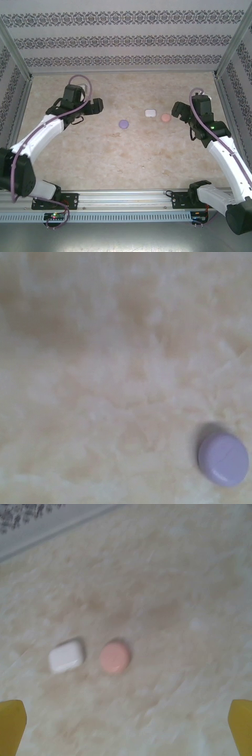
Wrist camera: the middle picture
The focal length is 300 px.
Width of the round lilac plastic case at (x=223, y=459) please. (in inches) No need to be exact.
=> Looks like 2 inches.
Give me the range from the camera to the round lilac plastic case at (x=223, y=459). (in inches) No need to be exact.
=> Close to 11 inches.
